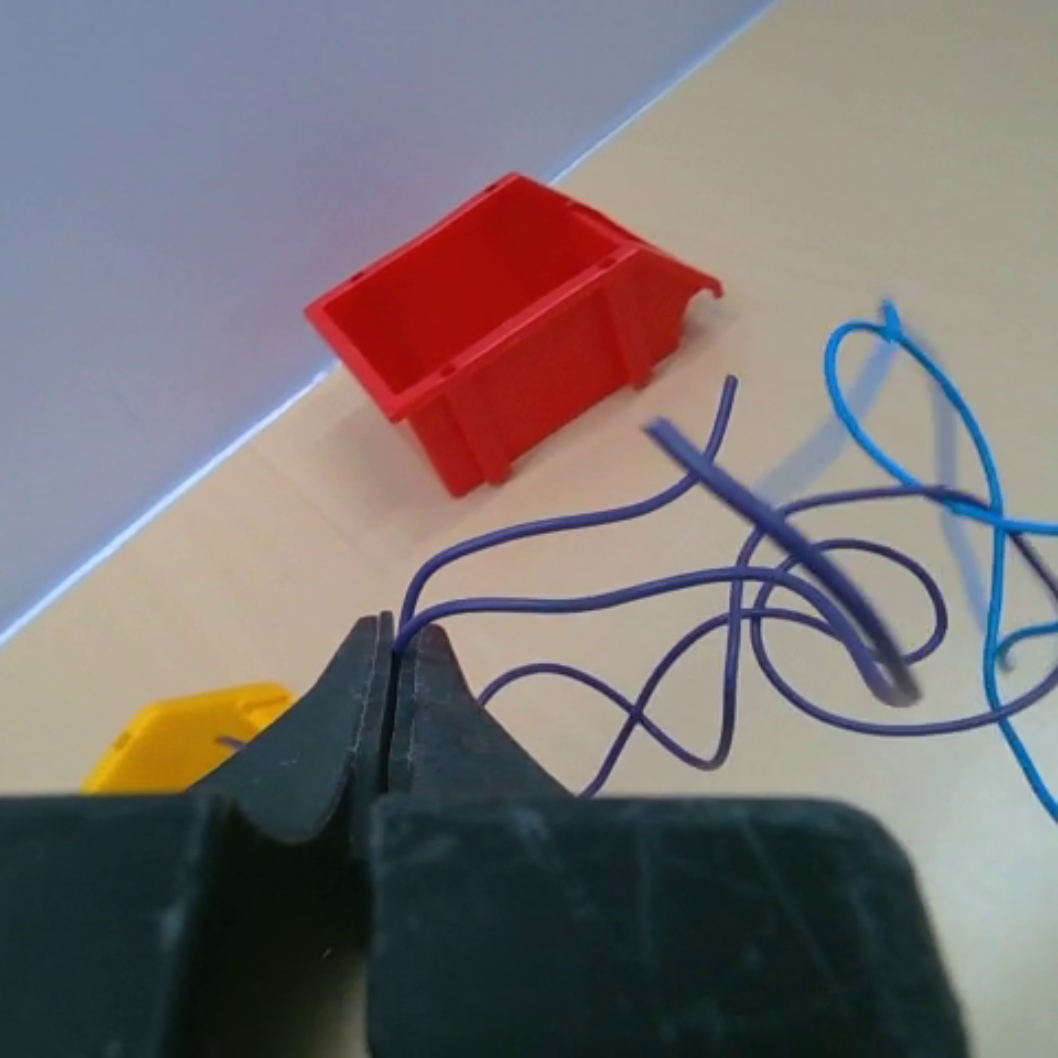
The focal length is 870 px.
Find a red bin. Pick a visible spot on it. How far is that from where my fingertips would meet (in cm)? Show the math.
Where the fingertips would meet: pixel (404, 635), depth ≈ 14.9 cm
Red bin: pixel (439, 340), depth ≈ 50.3 cm
Forward = object depth - fingertip depth = 50.3 - 14.9 = 35.4 cm
Right of the fingertips ≈ 0.7 cm
Down from the fingertips ≈ -13.3 cm
Total distance = √(forward² + right² + down²) = √(35.4² + 0.7² + (-13.3)²) = 37.8 cm
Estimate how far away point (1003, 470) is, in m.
0.346
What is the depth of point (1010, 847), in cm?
27.0
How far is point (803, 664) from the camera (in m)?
0.329
